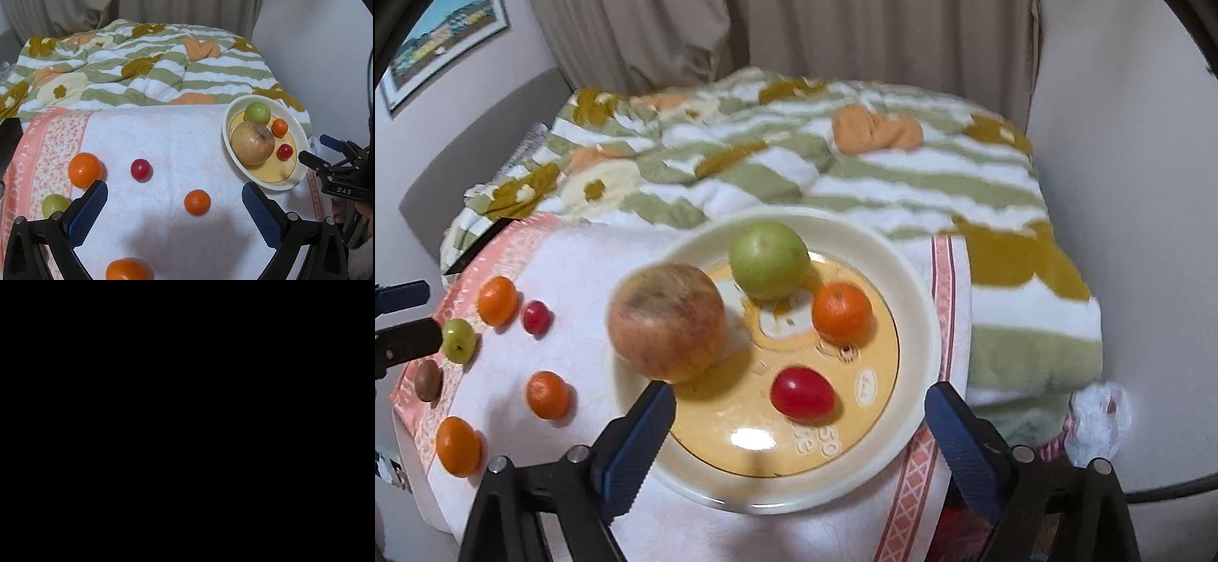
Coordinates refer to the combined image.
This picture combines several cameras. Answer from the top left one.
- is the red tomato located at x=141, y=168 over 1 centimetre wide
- yes
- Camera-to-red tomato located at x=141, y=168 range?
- Along the camera's viewing axis, the red tomato located at x=141, y=168 is 22.4 centimetres out.
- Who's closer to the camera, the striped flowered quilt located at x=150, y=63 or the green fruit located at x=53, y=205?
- Of the striped flowered quilt located at x=150, y=63 and the green fruit located at x=53, y=205, the one in front from the camera's view is the green fruit.
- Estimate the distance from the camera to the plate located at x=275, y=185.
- From the lens, the plate located at x=275, y=185 is about 21.4 centimetres away.
